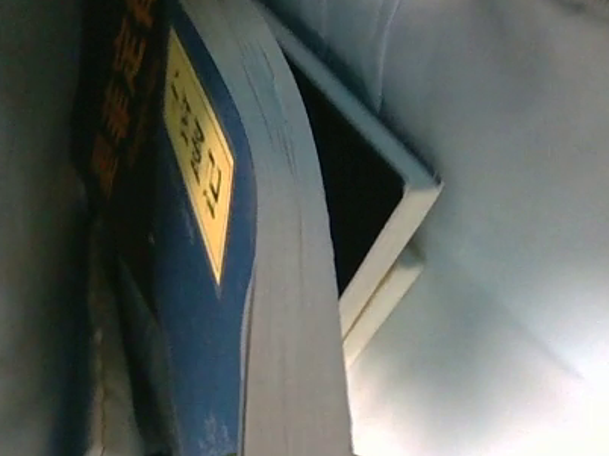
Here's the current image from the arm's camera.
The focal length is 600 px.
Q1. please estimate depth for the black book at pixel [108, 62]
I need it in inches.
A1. It's roughly 10.1 inches from the lens.

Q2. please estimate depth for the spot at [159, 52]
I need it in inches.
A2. It's roughly 8.8 inches from the lens.

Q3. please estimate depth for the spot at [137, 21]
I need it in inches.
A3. It's roughly 9.3 inches from the lens.

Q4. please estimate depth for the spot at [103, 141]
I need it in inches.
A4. It's roughly 10.5 inches from the lens.

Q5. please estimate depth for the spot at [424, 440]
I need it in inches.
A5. It's roughly 8.3 inches from the lens.

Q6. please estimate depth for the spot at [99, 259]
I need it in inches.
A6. It's roughly 11.7 inches from the lens.

